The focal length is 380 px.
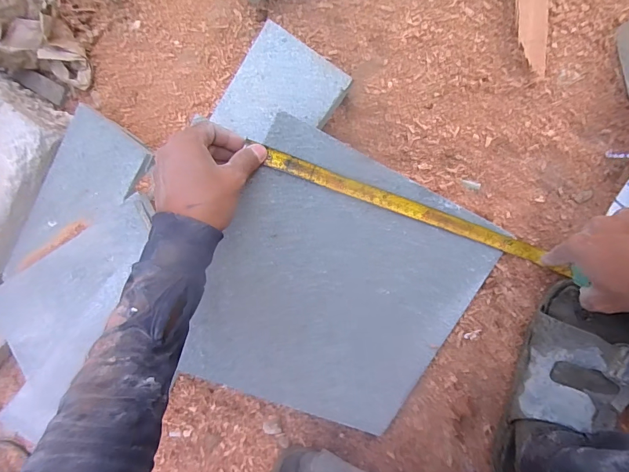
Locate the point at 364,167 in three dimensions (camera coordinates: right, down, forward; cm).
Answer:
(5.0, -6.8, 38.0)

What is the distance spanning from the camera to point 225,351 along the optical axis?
42.9cm

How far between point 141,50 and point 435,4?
1.359 ft

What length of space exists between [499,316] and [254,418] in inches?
14.32

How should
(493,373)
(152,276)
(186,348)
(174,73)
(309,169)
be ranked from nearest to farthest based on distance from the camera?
1. (152,276)
2. (309,169)
3. (186,348)
4. (493,373)
5. (174,73)

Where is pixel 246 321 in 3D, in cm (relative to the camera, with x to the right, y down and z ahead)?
(-7.7, 9.7, 42.7)

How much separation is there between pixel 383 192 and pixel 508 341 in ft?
0.80

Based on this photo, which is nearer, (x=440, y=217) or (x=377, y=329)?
(x=440, y=217)

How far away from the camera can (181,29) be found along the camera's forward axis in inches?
20.71

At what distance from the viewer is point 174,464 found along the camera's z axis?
0.58m

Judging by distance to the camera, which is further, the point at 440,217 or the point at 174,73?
the point at 174,73

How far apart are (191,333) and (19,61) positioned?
1.592 ft

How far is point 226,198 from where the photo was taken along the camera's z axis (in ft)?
0.98

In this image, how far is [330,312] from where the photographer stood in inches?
17.43

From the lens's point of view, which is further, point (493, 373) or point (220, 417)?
point (220, 417)

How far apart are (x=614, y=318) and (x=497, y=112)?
25.0cm

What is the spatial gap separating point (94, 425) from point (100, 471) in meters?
0.03

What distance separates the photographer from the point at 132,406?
9.72 inches

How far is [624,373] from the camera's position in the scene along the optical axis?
0.38 m

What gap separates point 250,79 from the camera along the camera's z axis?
1.413 feet

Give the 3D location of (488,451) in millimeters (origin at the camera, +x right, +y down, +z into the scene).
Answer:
(214, 265, 466)

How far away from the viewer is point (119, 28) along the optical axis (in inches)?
22.44

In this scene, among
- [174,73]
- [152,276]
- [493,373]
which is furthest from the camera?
[174,73]
